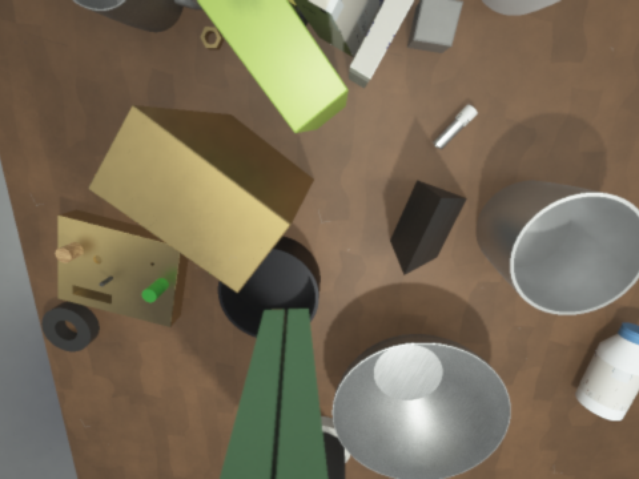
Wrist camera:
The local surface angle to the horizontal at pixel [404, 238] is 90°.
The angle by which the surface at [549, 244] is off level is 0°.
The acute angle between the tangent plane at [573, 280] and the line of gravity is 3°.
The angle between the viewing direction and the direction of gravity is 19°.
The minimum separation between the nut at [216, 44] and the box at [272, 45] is 4.3cm.
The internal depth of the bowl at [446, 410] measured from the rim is 7.6cm.
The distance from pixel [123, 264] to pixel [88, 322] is 12.3cm.
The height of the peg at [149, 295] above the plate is 3.1cm.
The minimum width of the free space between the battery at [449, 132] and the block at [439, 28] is 5.8cm.
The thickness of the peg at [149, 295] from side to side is 1.7cm.
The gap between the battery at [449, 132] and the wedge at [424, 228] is 3.9cm.
